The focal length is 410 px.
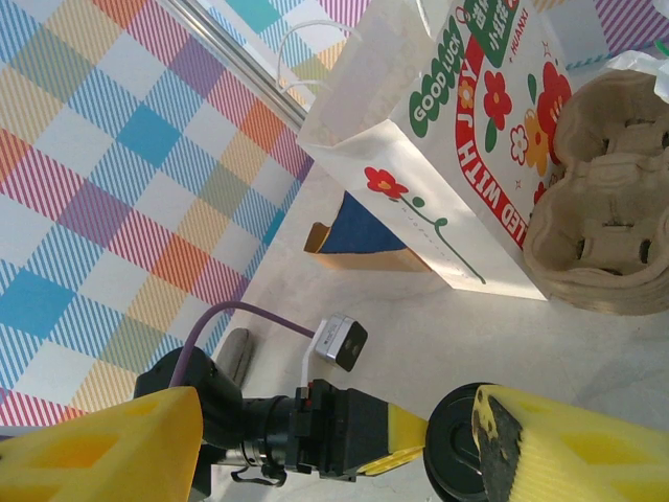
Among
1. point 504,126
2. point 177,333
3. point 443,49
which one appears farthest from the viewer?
point 177,333

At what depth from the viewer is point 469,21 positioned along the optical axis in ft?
0.965

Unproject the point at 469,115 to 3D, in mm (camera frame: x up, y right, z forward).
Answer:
(100, 102, 298)

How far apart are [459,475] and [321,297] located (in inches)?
15.67

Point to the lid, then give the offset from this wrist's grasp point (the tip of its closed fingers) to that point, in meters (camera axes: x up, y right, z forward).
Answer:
(456,465), offset (-0.110, 0.085, 0.184)

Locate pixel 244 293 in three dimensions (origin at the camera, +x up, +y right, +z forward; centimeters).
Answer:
(-8.2, -17.2, 82.4)

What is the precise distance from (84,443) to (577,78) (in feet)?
2.133

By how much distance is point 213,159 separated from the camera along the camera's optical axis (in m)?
0.845

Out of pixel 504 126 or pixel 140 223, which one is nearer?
pixel 504 126

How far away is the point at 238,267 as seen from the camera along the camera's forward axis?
894mm

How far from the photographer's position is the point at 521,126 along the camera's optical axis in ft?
1.123

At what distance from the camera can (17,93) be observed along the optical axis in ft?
2.076

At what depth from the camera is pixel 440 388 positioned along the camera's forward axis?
436 mm

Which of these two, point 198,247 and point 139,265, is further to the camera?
point 198,247

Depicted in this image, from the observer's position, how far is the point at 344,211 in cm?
67.4

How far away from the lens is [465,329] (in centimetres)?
45.1

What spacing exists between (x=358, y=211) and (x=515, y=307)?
292 mm

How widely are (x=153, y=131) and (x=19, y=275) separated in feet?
1.089
